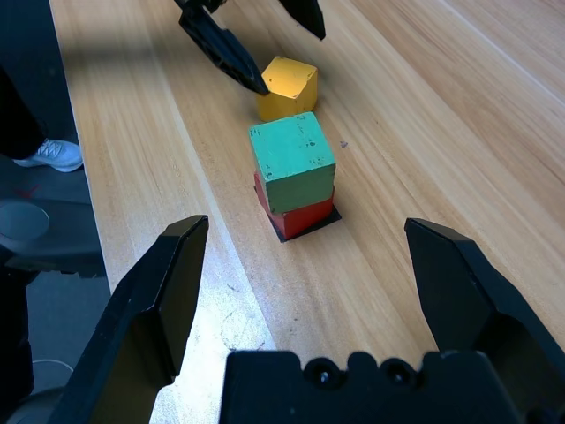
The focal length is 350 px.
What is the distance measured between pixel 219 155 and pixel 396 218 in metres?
0.149

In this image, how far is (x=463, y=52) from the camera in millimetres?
331

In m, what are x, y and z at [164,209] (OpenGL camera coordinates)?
(-0.087, 0.001, -0.266)

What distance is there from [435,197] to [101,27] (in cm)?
37.9

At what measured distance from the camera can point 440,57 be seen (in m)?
0.329

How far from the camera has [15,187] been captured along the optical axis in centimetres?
125.2

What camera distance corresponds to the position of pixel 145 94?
0.325 metres

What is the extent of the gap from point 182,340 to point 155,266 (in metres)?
0.023

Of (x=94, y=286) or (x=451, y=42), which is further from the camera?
(x=94, y=286)

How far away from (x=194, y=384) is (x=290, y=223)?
0.114m

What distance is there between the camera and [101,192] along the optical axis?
10.83 inches

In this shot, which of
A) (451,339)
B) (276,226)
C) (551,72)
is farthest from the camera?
(551,72)

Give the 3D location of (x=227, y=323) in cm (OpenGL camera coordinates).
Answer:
(-3.3, -7.2, -22.4)

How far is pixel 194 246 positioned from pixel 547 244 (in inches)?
9.76

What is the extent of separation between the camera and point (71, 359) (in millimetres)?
937

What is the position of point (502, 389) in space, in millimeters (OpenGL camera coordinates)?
(37, -30, -57)

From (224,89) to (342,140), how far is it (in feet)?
0.400

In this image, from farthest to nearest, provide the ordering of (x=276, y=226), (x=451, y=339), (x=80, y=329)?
(x=80, y=329) > (x=276, y=226) > (x=451, y=339)

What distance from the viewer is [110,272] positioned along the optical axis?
243 millimetres

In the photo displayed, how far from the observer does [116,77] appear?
33.7cm

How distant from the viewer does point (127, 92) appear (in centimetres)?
32.7

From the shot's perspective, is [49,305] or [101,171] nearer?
[101,171]

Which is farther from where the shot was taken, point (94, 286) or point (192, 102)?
point (94, 286)
